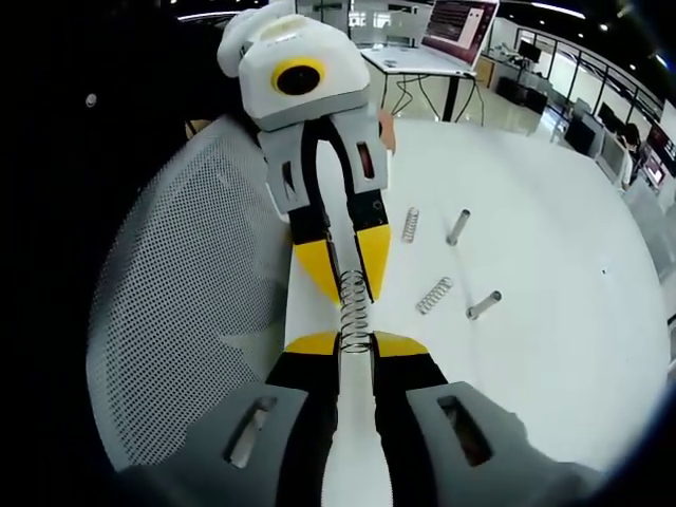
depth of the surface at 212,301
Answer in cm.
19 centimeters

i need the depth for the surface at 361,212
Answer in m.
0.14 meters

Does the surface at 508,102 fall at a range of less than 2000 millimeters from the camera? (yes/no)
no

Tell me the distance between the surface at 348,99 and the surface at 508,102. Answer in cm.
480 centimeters

